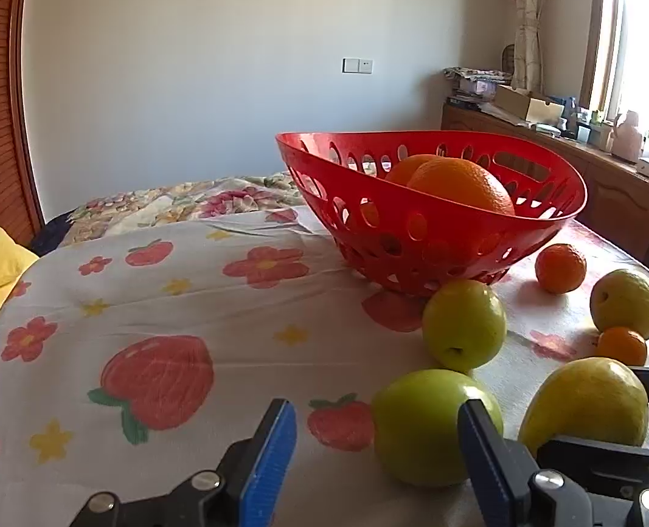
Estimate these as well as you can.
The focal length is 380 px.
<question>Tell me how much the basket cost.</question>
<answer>Can't tell from the photo.</answer>
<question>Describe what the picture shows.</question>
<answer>A red perforated basket holding oranges sits on a white cloth printed with strawberries and flowers, with green and orange fruit around it and a gripper's dark jaws in the foreground.</answer>
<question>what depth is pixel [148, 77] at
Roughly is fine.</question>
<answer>164 centimeters</answer>
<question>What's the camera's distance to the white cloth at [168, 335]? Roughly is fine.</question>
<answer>23 centimeters</answer>
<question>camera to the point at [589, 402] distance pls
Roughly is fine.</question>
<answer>11 centimeters</answer>
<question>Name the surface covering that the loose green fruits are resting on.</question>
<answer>A white cloth with a fruit and flower print.</answer>
